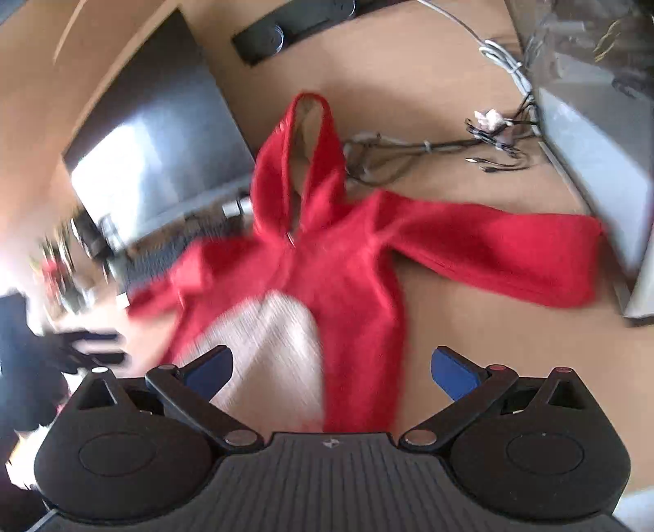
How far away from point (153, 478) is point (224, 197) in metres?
0.595

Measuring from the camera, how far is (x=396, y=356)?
0.897 feet

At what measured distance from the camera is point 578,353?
19.0 centimetres

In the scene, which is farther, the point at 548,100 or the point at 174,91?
the point at 174,91

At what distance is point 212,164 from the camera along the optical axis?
0.522 m

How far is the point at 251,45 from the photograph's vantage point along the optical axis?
39.1cm

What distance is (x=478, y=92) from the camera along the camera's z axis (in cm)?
33.6

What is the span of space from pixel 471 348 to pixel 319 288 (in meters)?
0.196

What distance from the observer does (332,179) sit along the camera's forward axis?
450 millimetres

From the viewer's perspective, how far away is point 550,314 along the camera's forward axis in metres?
0.228

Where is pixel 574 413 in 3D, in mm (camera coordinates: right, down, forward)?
(58, 34, 52)

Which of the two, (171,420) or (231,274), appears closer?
(171,420)

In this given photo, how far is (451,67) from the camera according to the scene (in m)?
0.325

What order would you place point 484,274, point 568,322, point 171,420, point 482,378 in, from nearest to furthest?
point 171,420, point 482,378, point 568,322, point 484,274

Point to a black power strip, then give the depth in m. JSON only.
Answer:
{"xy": [294, 24], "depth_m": 0.342}

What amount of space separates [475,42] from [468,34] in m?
0.015

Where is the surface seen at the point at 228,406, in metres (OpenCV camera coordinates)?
(-0.124, 0.151, 0.310)

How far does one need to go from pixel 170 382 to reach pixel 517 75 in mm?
458
